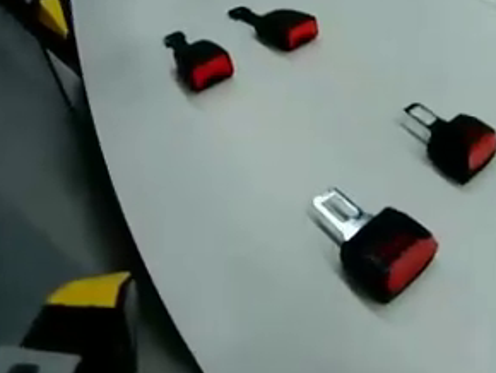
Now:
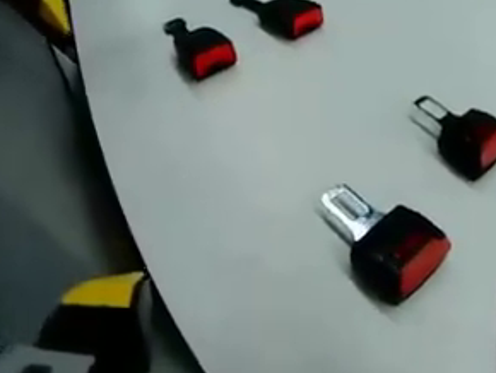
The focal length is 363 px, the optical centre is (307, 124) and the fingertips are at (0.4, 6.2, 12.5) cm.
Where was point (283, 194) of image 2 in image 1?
[276, 200]
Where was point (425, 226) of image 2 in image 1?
[412, 227]
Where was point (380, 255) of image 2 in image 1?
[370, 255]
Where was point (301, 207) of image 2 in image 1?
[294, 211]
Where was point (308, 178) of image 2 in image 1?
[300, 184]
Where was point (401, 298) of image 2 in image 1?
[390, 296]
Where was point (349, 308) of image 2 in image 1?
[340, 307]
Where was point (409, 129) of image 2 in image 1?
[399, 135]
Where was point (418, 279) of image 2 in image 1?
[406, 278]
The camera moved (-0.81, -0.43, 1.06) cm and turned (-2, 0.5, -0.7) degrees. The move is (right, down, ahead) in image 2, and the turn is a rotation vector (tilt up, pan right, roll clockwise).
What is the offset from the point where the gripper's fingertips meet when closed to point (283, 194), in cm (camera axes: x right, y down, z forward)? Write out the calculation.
In image 1: (276, 200)
Lens distortion: too large to triangulate
Depth ≈ 25.8 cm
Right of the camera = (x - centre x) · depth / focal length = (283 - 307) · 25.8 / 363 = -1.7 cm
Down from the camera = (y - centre y) · depth / focal length = (194 - 124) · 25.8 / 363 = 5.0 cm
From the fingertips = (right, down, depth) - fingertips = (-1.7, 5.0, 25.8) - (0.4, 6.2, 12.5) = (-2.1, -1.2, 13.3) cm
Would closing now pinch that exact spot? no
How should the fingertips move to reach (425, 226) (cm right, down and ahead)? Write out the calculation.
In image 1: (412, 227)
Lens distortion: noticeable, but triangulation still works here
Without the rotation = (412, 227) rotated by (2, -0.5, 0.7) degrees = (406, 214)
Shift in x = 406 - 425 = -19 px
Pixels from centre = 406 - 307 = 99 px
Depth = (focal length · move right - pixels from centre · move ahead) / shift = (363 · (-0.81) - 99 · 1.06) / (-19) = (-294.03 - 104.94) / (-19) = -398.97 / (-19) = 21.0 cm
Right of the camera ≈ 7.3 cm
Down from the camera ≈ 6.3 cm
From the fingertips = (right, down, depth) - fingertips = (7.3, 6.3, 21.0) - (0.4, 6.2, 12.5) = (6.9, 0.1, 8.5) cm
Would closing now pinch that exact spot? no
